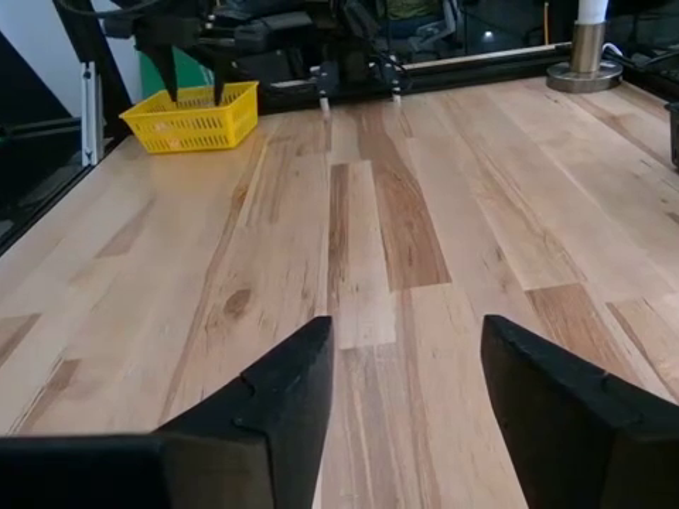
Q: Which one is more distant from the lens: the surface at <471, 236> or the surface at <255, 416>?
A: the surface at <471, 236>
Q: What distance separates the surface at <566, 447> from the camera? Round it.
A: 7 cm
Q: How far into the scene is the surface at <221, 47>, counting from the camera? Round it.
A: 57 cm
